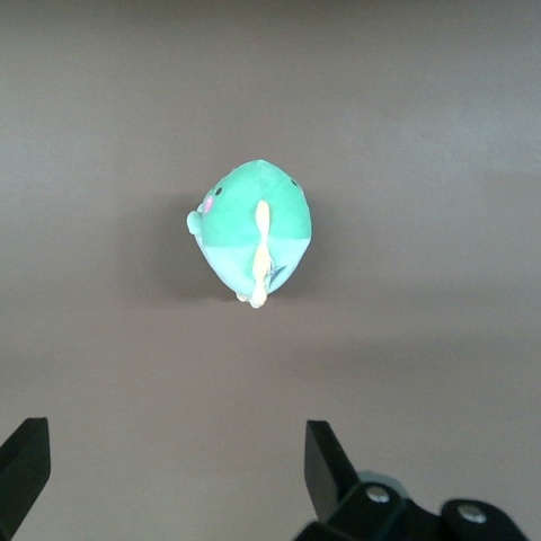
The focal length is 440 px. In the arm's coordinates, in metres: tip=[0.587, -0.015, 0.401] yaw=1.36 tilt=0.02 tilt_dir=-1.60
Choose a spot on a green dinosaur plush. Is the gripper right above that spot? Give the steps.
Green dinosaur plush: pixel (250, 225)
Where the gripper would land: (203, 281)
Gap right in the image ≈ 0.046 m
Gap up in the image ≈ 0.073 m
Image right, in the arm's axes = (cos(yaw), sin(yaw)) = (cos(1.36), sin(1.36)) = (0.209, 0.978)
Image up, in the arm's axes = (-sin(yaw), cos(yaw)) = (-0.978, 0.209)
Move = gap right × image right + gap up × image up = 0.046 × (0.209, 0.978) + 0.073 × (-0.978, 0.209) = (-0.062, 0.060) m
New position = tip + move = (0.587, -0.015) + (-0.062, 0.060) = (0.525, 0.045) m
Distance to move = √((-0.062)² + 0.060²) = 0.086 m
Lined up (within 0.02 m)? 0.086 ≥ 0.02, so no
